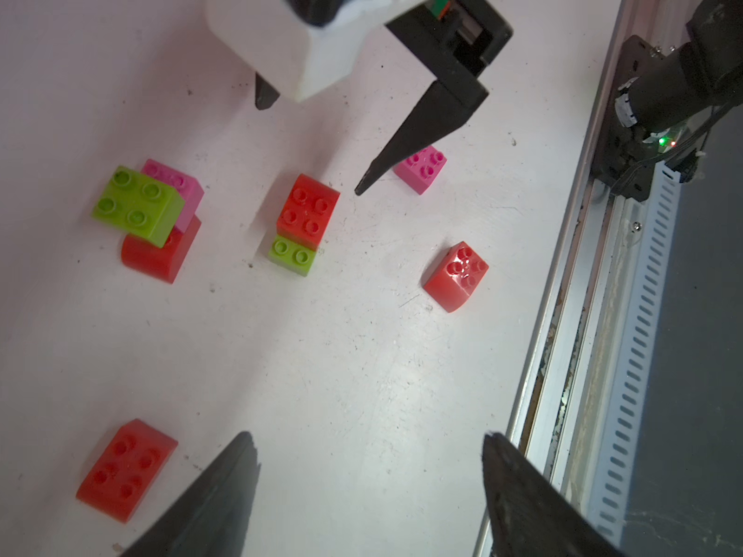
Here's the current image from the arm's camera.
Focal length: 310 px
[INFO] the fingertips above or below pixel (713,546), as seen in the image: above
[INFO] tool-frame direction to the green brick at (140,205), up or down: up
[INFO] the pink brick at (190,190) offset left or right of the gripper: 11.2 centimetres left
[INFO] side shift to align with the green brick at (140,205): 12.5 centimetres left
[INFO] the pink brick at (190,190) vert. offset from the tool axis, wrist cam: 4.3 centimetres up
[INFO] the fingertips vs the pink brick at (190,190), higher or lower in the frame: lower
